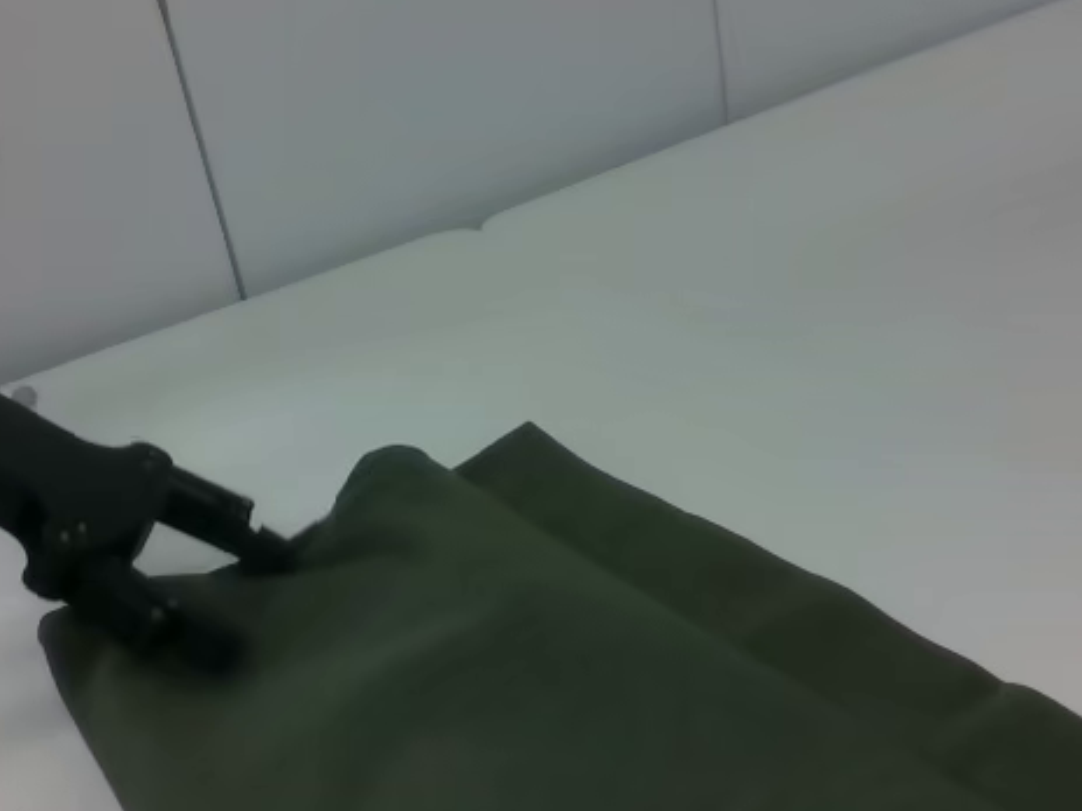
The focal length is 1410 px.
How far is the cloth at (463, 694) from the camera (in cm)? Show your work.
True size ≈ 32.4 cm
Endpoints: (64, 694), (1036, 694)
Apparent size = 1036 - 64 = 972 px
Depth = focal length * true size / apparent size = 1410 * 32.4 / 972 = 47.0 cm
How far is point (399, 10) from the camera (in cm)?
89.7
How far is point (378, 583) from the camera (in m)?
0.538
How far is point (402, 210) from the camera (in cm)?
94.4
